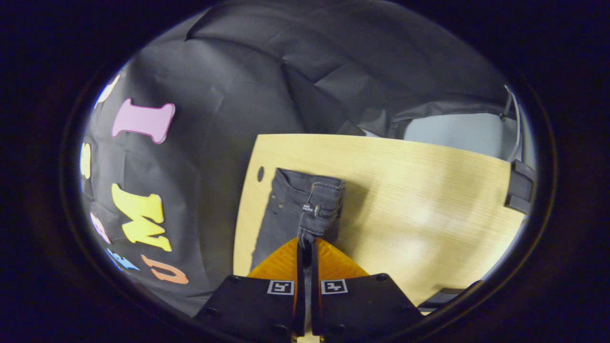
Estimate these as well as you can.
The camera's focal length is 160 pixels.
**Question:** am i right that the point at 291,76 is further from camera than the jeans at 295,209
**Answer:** Yes

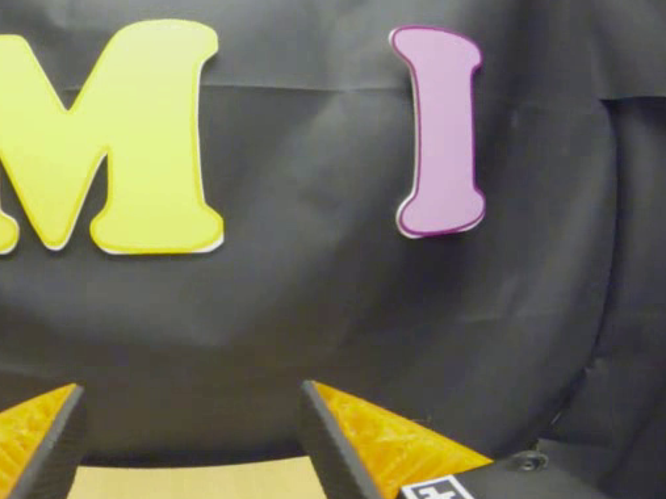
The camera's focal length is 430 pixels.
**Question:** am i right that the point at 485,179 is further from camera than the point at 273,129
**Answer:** Yes

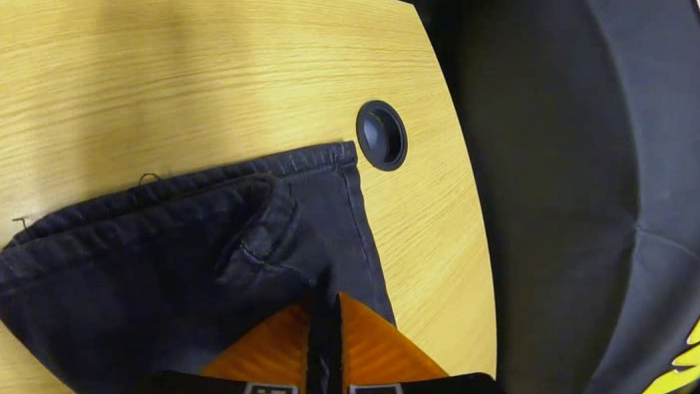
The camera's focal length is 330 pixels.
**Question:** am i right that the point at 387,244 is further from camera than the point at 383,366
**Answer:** Yes

